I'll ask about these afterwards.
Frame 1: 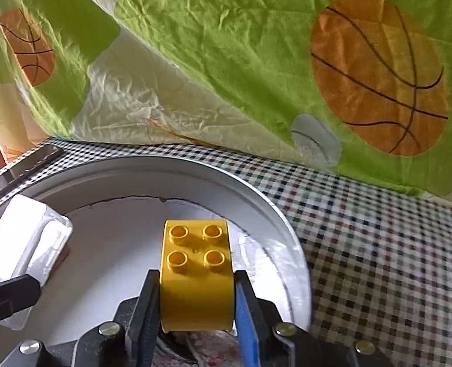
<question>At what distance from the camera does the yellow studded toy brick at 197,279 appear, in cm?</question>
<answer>approximately 10.6 centimeters</answer>
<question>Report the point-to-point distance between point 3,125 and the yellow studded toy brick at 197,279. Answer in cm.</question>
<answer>approximately 62.8 centimeters</answer>
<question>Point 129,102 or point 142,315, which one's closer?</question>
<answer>point 142,315</answer>
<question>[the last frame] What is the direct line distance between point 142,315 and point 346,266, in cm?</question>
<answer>approximately 18.4 centimeters</answer>
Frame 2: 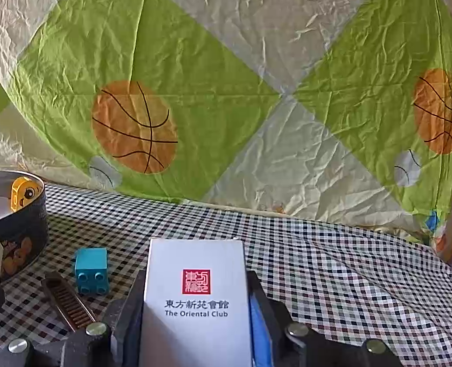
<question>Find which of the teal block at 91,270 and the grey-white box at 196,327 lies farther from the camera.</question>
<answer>the teal block</answer>
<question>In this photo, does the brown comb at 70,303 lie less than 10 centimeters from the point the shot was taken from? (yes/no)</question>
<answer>no</answer>
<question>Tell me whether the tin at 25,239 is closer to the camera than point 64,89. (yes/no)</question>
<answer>yes</answer>
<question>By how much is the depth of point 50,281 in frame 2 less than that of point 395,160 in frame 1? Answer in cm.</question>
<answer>5.9 centimeters</answer>
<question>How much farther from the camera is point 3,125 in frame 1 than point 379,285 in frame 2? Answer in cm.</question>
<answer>15.2 centimeters</answer>
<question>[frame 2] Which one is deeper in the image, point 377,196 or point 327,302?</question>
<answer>point 377,196</answer>
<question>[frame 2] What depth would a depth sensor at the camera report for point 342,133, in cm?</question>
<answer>approximately 40.9 centimeters</answer>
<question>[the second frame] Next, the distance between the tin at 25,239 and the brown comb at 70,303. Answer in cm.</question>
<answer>approximately 10.0 centimeters</answer>
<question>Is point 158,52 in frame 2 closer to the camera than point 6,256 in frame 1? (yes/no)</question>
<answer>no</answer>
